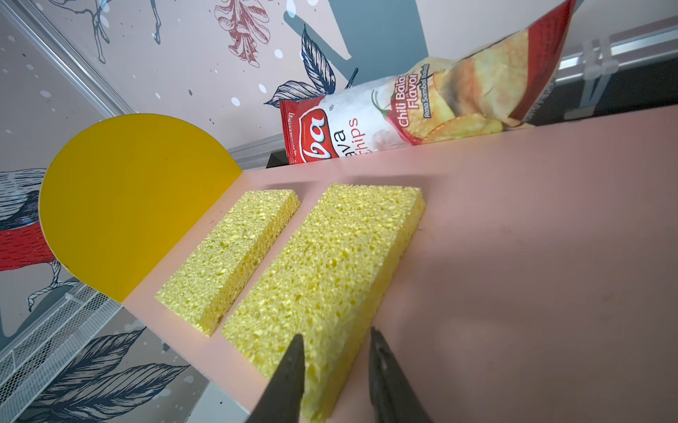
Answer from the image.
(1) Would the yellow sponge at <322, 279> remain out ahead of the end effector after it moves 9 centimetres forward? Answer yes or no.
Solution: No.
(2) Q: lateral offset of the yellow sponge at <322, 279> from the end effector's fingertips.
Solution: 0.7 centimetres to the left, approximately.
